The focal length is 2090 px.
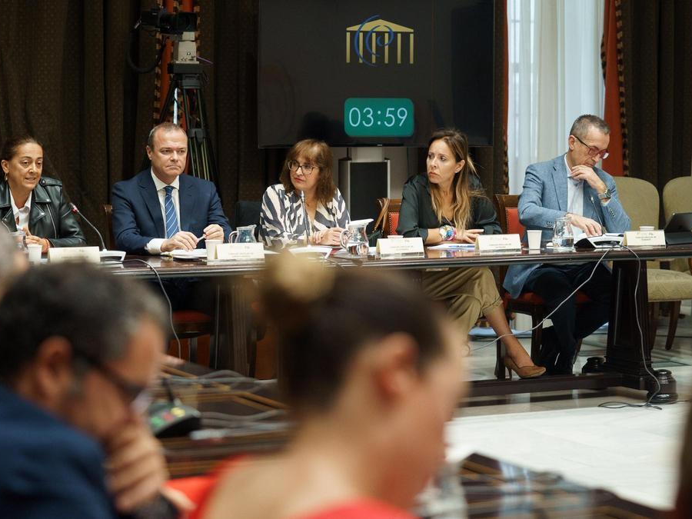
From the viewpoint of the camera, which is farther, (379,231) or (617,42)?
(617,42)

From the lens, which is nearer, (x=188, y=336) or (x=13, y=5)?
(x=188, y=336)

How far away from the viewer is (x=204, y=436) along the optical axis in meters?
2.91

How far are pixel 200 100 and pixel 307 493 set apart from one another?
9.68 metres

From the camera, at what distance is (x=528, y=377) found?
9047mm

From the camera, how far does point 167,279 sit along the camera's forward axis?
867cm

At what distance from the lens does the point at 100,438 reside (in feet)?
6.19

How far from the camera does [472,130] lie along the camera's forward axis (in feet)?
41.2

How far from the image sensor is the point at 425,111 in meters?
12.4

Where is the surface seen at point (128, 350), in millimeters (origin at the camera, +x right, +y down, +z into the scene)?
(-193, 81, 1854)

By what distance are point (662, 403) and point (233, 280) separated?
1.95 meters

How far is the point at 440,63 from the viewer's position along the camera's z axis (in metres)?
12.4

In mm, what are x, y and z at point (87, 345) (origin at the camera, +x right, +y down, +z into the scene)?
(-227, 75, 1824)

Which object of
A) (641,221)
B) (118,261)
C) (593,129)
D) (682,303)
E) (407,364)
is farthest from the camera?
(682,303)

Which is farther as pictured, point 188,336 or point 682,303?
point 682,303

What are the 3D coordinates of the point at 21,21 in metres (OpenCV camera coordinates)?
(-1.74, -1.28, 11.19)

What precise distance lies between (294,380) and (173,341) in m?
7.12

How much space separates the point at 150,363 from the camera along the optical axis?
1.90 meters

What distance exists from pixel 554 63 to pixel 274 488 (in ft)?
40.2

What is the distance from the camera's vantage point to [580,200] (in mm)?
9895

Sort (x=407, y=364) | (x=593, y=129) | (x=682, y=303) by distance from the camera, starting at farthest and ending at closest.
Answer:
(x=682, y=303), (x=593, y=129), (x=407, y=364)

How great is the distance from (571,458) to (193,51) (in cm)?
443

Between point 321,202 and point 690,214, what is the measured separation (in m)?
1.71
